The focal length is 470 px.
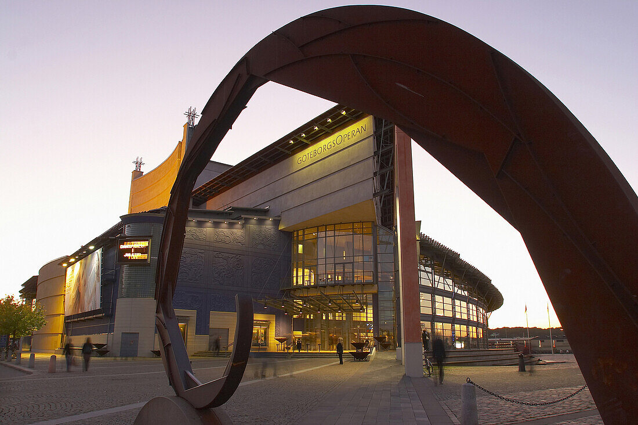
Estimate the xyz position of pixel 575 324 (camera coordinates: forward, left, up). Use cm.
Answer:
(226, -125, -54)

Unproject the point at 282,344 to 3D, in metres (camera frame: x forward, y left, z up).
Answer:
(45.62, 3.55, -12.91)

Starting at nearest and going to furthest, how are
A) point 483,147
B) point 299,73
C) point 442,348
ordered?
point 483,147, point 299,73, point 442,348

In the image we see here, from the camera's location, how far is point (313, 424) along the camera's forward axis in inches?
325

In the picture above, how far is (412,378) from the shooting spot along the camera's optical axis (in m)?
16.9

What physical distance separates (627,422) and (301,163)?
1755 inches

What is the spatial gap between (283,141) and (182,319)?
1902 cm

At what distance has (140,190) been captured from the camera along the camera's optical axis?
73312 mm

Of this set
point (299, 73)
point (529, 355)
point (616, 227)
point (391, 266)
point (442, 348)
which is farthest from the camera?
point (391, 266)

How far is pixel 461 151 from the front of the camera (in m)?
2.77

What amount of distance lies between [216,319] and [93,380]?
2506 cm

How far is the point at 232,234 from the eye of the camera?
45.5 meters

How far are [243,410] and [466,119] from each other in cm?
929

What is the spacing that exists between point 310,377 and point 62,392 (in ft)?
28.0

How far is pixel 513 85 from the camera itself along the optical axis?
228 centimetres

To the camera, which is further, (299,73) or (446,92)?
(299,73)

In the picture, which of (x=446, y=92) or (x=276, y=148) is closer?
(x=446, y=92)

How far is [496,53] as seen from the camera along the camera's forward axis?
7.56ft

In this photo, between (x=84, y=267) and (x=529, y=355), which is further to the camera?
(x=84, y=267)

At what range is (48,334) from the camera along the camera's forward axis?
63.8m

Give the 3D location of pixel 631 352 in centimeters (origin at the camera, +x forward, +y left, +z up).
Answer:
(211, -141, -63)

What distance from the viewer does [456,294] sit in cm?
5125

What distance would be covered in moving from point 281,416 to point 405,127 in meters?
7.97
